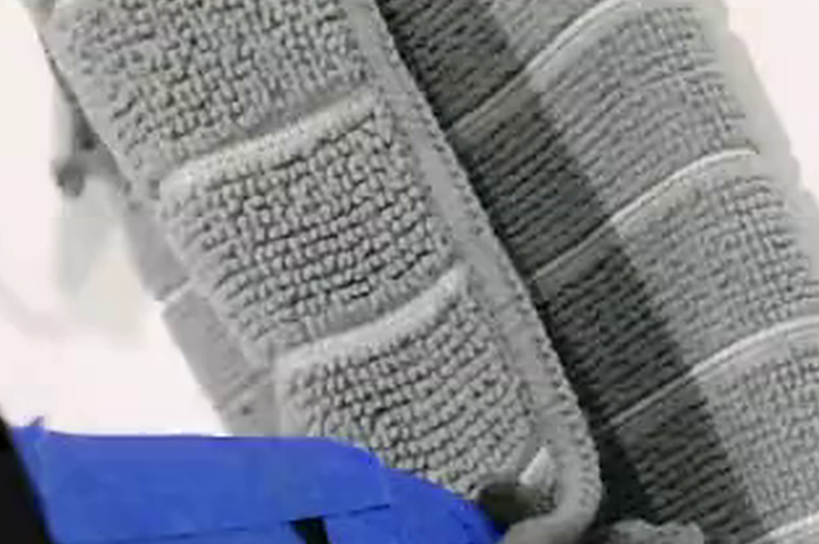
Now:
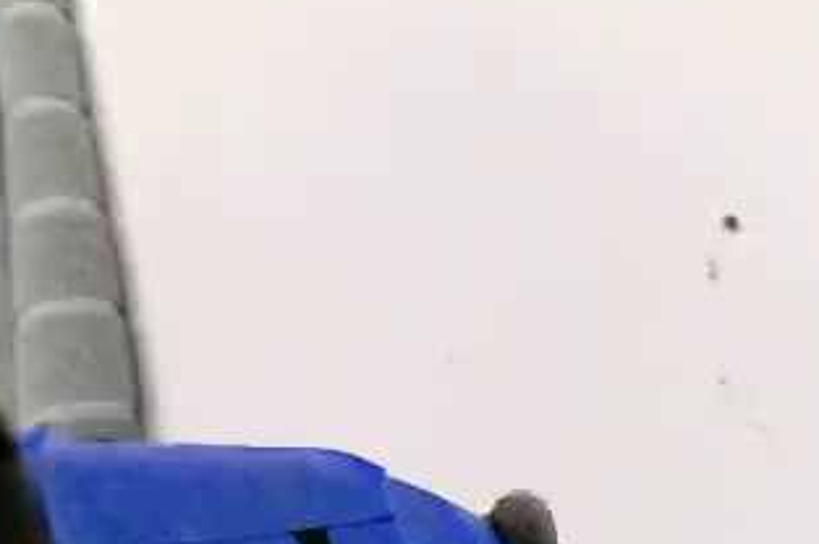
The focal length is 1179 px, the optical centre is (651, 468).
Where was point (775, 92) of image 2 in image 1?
out of view
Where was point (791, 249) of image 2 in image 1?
out of view
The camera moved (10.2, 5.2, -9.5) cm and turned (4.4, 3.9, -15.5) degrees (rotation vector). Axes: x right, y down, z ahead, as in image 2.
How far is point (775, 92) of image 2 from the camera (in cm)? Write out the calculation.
Same point in image 1: out of view, so can't triangulate
Depth by eye ≈ 20.9 cm
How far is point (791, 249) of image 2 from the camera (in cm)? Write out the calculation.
Same point in image 1: out of view, so can't triangulate
Depth by eye ≈ 20.7 cm
